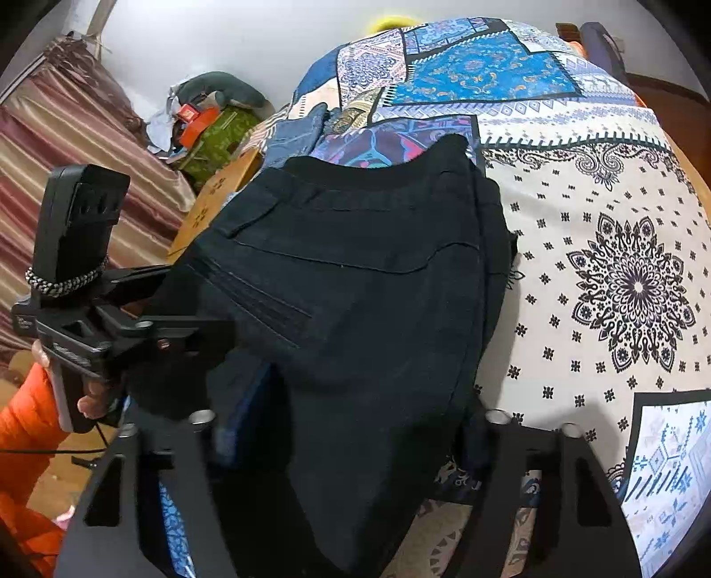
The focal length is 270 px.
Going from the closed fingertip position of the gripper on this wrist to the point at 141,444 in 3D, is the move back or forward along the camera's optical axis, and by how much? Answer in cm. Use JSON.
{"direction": "back", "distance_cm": 7.2}

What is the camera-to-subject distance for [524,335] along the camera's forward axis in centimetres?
11.7

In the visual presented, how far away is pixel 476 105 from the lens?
229 mm

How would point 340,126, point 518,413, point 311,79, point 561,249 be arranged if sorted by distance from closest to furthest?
point 518,413, point 561,249, point 340,126, point 311,79

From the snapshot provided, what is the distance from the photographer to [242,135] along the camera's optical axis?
134.6 centimetres

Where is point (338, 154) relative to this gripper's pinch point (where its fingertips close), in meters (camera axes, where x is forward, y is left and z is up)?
(0.121, 0.010, 0.177)

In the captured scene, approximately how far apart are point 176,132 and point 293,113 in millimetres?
1349

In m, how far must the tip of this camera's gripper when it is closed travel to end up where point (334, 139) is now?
0.244

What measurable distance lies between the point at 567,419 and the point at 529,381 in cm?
3.1

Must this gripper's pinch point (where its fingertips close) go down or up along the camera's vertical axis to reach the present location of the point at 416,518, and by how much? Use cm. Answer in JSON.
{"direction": "down", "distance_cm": 5.5}

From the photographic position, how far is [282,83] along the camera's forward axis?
121.4 cm

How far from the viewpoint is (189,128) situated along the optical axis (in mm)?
1103

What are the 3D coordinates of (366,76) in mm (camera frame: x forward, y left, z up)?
(425, -39, 442)

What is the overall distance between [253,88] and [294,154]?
135.6 cm

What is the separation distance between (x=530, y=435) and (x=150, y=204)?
1878 mm

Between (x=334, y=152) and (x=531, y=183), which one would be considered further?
(x=334, y=152)

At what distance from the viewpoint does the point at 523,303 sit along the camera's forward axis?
12.5 centimetres

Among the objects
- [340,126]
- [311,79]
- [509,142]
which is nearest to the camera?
[509,142]

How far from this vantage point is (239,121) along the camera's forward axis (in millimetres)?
1324

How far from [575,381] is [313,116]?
547 millimetres

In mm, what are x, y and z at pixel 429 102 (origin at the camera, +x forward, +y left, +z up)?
(262, -100, 232)

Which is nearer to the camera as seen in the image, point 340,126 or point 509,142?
point 509,142

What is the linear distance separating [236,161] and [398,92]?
700 millimetres

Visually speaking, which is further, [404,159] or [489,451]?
[404,159]

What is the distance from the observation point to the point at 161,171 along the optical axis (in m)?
1.329

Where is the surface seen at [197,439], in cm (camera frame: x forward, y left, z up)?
(6.3, 4.4, -4.2)

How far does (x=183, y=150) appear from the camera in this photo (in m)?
1.230
